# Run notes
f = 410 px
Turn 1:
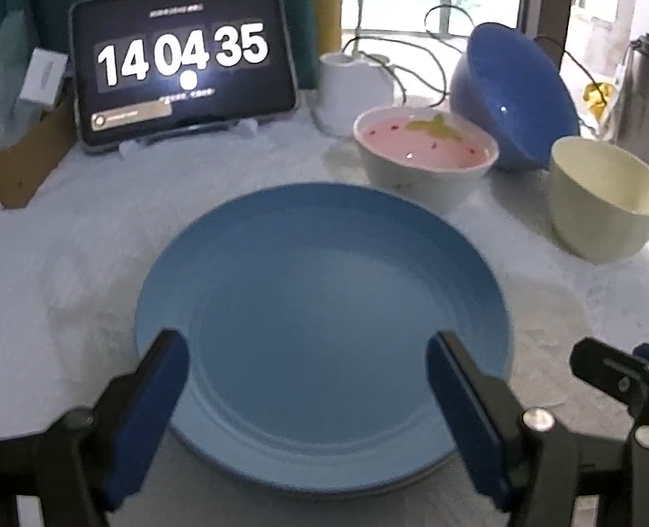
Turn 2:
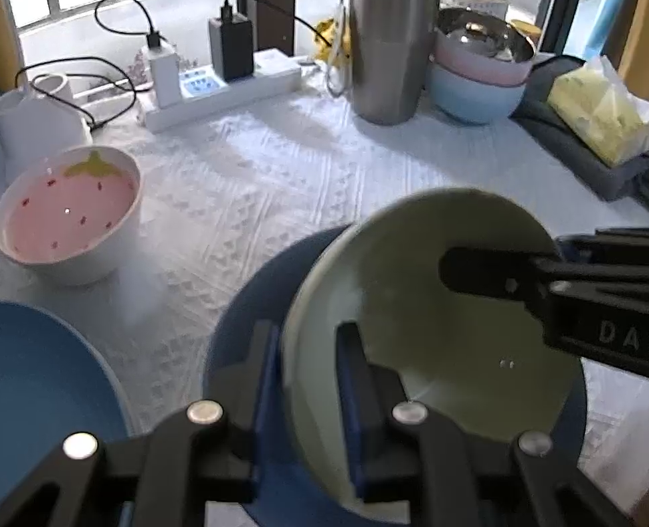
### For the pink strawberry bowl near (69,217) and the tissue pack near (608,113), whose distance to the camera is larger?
the tissue pack

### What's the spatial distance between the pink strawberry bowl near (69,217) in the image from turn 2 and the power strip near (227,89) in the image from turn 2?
21.5 cm

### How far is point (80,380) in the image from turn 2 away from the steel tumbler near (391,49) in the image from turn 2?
36.2 cm

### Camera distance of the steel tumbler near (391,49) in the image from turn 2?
34.0 cm

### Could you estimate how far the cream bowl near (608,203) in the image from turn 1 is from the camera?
23.7 cm

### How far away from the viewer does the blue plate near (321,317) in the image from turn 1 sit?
23.7 cm

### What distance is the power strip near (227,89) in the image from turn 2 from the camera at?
40.0 cm

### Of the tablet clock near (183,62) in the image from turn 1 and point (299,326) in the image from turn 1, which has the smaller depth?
point (299,326) in the image from turn 1

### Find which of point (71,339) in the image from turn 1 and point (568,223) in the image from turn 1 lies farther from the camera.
point (568,223) in the image from turn 1

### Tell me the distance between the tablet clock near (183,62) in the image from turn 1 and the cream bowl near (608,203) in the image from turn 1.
42.2 cm

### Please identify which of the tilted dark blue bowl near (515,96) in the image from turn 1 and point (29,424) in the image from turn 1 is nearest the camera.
point (29,424) in the image from turn 1

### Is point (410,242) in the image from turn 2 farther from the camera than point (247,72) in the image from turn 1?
no

